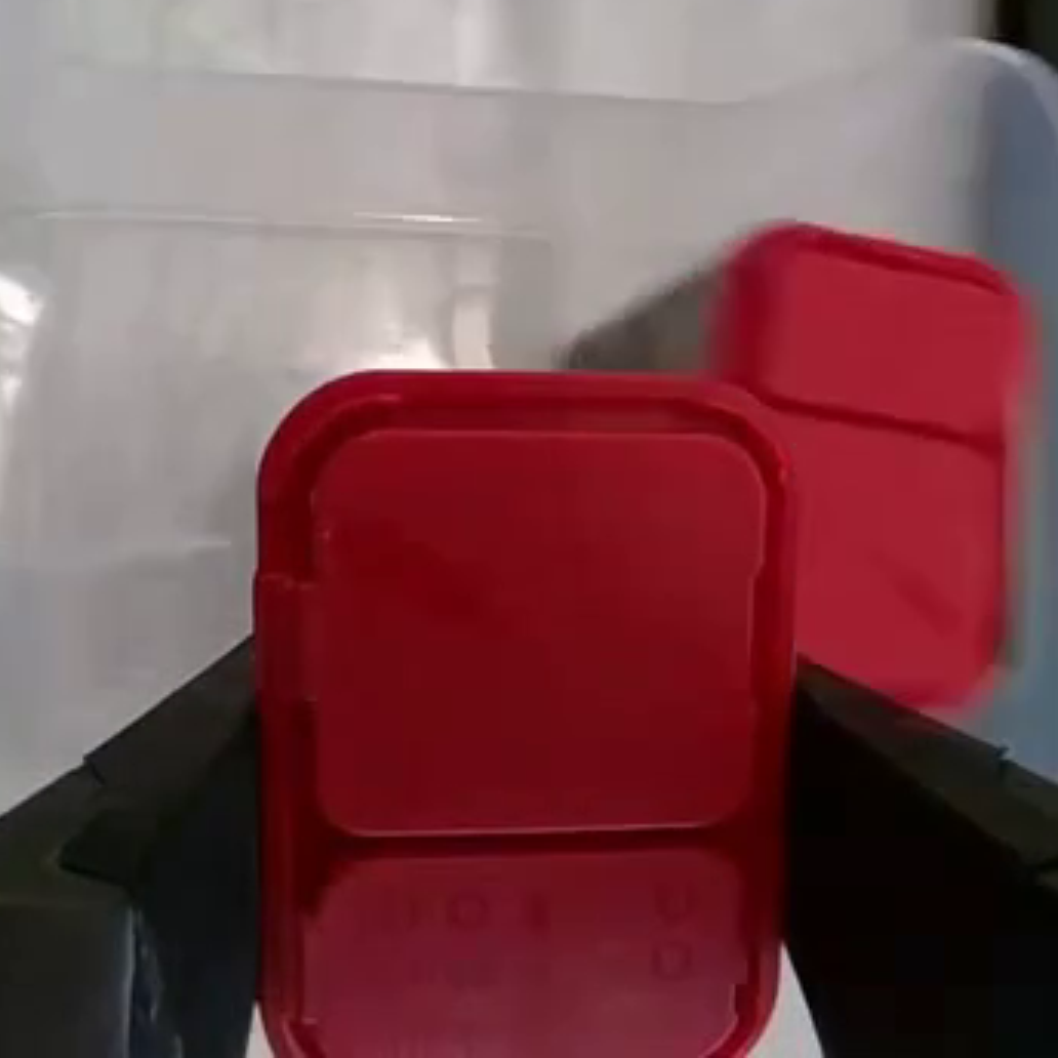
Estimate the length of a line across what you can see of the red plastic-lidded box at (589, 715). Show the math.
Actual size: about 4.5 cm
Endpoints: (262, 715), (785, 715)
Apparent size = 785 - 262 = 523 px
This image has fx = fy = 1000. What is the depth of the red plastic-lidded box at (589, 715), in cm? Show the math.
Depth = focal length * actual size / apparent size = 1000 * 4.5 / 523 = 8.6 cm
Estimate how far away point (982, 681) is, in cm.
14.0
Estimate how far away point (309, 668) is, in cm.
8.1
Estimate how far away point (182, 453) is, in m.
0.214
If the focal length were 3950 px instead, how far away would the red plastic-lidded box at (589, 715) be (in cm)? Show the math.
Depth = focal length * actual size / apparent size = 3950 * 4.5 / 523 = 34.0 cm
